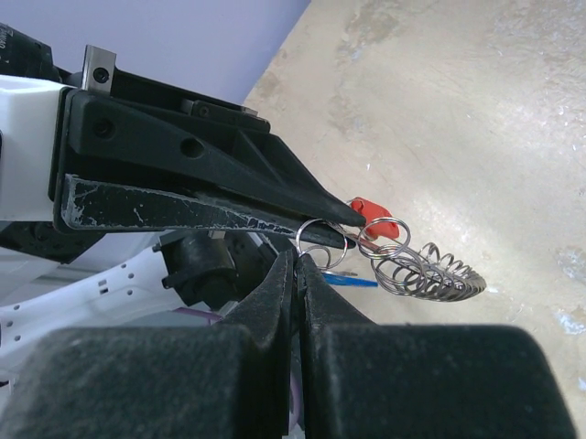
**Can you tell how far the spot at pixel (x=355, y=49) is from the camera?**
510 mm.

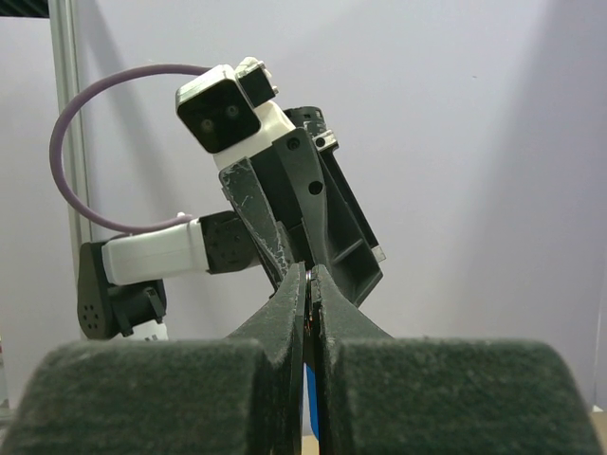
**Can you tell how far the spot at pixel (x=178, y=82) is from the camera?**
656 mm.

